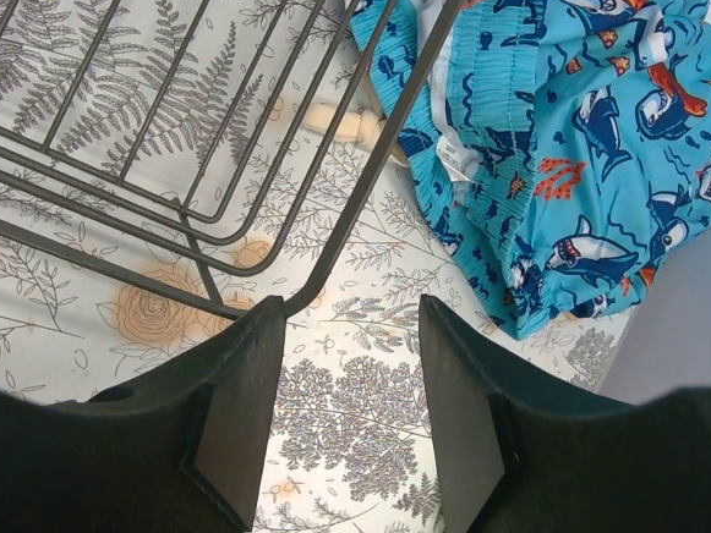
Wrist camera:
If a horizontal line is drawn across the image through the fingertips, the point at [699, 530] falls below it.
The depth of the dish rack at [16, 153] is 0.211 meters.
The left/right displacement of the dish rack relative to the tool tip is 0.150 meters to the left.
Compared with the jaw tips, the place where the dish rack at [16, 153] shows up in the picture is higher.
